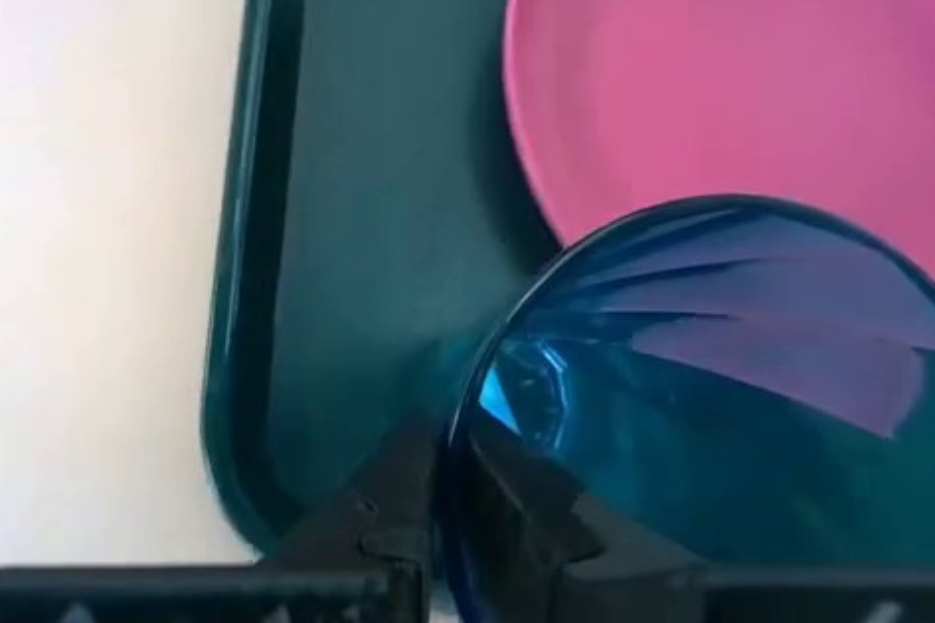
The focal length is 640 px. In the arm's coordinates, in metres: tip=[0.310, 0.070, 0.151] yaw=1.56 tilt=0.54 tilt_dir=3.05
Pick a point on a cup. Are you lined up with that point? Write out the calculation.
Cup: at (526, 533)
Where the gripper would land: (393, 442)
Gap right in the picture ≈ 0.002 m
Gap up in the picture ≈ -0.011 m
Picture right, in the arm's axes = (cos(yaw), sin(yaw)) = (cos(1.56), sin(1.56)) = (0.011, 1.000)
Picture up, in the arm's axes = (-sin(yaw), cos(yaw)) = (-1.000, 0.011)
Move = gap right · picture right + gap up · picture up = 0.002 · (0.011, 1.000) + (-0.011) · (-1.000, 0.011) = (0.011, 0.002) m
Target = tip + move = (0.310, 0.070) + (0.011, 0.002) = (0.321, 0.072) m
Length of the move = √(0.011² + 0.002²) = 0.011 m
Lined up (within 0.02 m)? 0.011 < 0.02, so yes
